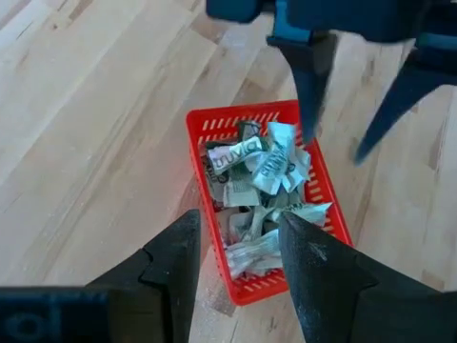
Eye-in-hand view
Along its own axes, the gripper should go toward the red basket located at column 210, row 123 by 1.6 cm left and 0.6 cm up.
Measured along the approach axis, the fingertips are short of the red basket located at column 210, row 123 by 16.9 cm.
